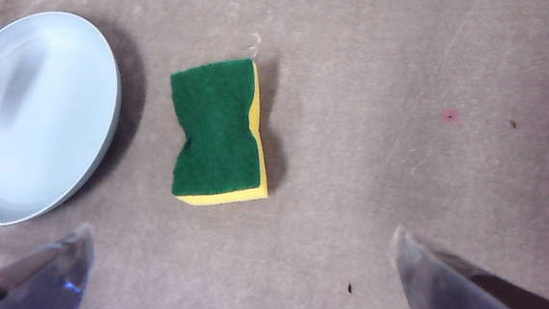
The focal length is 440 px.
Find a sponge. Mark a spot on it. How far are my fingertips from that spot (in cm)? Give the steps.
Where the fingertips would meet: pixel (246, 239), depth ≈ 13.4 cm
Sponge: pixel (221, 161), depth ≈ 30.3 cm
Forward = object depth - fingertip depth = 30.3 - 13.4 = 16.9 cm
Right of the fingertips ≈ -1.8 cm
Down from the fingertips ≈ -2.2 cm
Straight-line distance = sqrt(forward^2 + right^2 + down^2) = sqrt(16.9^2 + (-1.8)^2 + (-2.2)^2) = 17.1 cm
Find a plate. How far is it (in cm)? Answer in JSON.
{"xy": [12, 156], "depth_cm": 40.8}
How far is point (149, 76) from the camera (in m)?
0.39
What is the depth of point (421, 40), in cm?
31.6
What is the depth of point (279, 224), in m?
0.31
